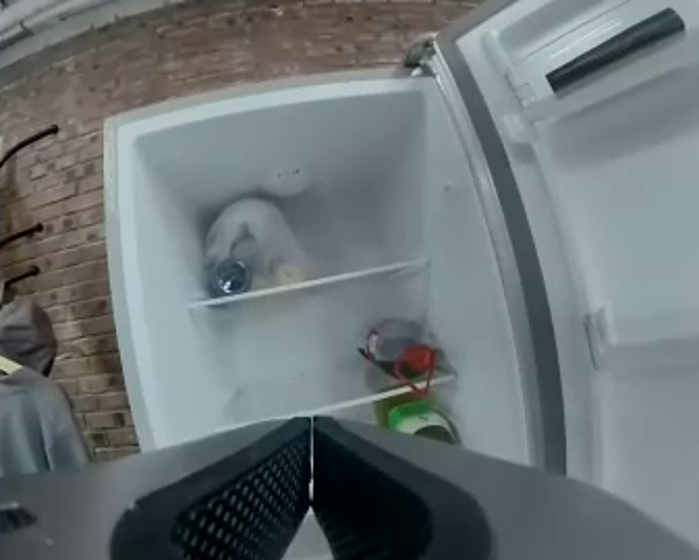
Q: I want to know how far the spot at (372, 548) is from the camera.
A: It's about 7.4cm away.
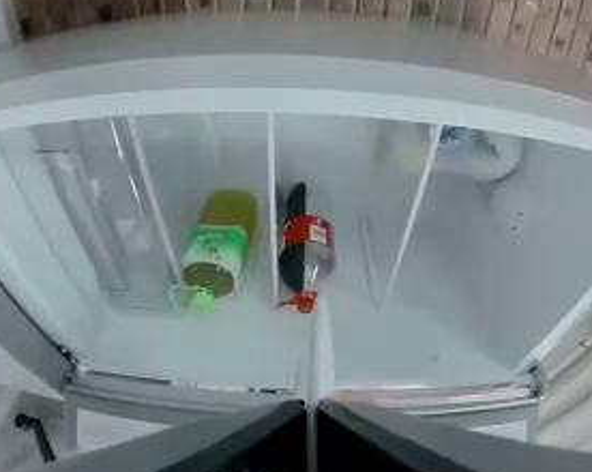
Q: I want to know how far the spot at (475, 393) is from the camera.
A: It's about 45.2cm away.
